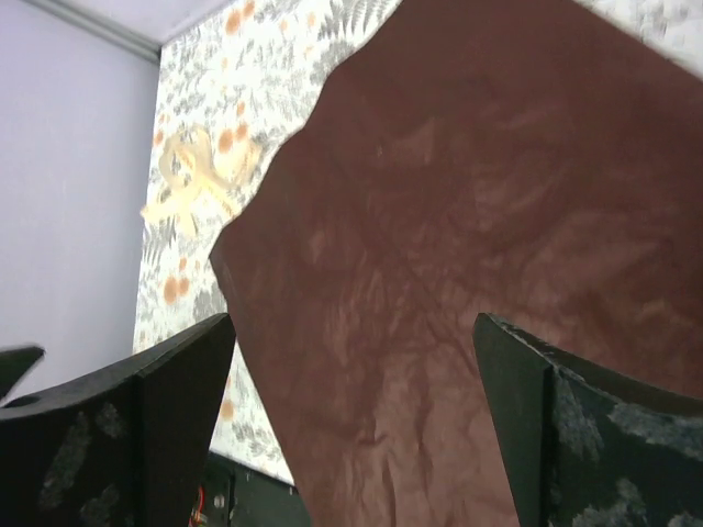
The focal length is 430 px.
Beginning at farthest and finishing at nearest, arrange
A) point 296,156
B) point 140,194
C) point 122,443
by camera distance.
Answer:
point 140,194
point 296,156
point 122,443

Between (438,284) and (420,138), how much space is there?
15.2 cm

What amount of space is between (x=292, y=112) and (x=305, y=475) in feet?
1.495

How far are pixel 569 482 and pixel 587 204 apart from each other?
0.304 meters

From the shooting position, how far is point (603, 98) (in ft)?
1.112

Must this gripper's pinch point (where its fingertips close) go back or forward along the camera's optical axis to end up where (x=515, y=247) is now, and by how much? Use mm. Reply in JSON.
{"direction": "forward", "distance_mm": 220}

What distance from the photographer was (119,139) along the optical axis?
83.9 cm

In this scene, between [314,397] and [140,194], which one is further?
[140,194]

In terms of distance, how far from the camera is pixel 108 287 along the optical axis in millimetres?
819

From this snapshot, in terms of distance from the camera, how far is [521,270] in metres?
0.364

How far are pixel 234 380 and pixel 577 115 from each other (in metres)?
0.508

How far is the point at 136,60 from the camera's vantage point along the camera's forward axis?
868 millimetres

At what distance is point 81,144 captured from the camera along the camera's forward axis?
78.7 cm

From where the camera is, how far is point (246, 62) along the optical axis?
656mm

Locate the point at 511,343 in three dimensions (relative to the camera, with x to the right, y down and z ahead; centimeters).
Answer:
(4.1, 2.0, 11.4)

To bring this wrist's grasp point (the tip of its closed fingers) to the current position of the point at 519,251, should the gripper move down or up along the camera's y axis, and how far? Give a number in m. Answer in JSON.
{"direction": "up", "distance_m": 0.033}

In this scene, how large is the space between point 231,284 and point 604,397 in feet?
1.925

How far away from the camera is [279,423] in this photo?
526mm

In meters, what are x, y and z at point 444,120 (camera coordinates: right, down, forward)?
(0.088, -0.147, 0.426)

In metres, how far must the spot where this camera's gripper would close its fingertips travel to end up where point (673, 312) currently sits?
0.264

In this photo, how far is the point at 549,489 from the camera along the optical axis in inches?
3.62

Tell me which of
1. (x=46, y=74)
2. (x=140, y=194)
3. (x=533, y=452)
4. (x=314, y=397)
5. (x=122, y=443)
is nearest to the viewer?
(x=122, y=443)

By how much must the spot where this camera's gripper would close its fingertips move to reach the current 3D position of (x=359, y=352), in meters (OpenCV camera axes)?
(0.006, 0.072, 0.315)

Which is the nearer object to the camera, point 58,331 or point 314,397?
point 314,397

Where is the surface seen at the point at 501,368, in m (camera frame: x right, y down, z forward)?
(0.041, 0.029, 0.122)

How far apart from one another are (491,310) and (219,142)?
50.8 centimetres

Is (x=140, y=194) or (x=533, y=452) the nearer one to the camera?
(x=533, y=452)
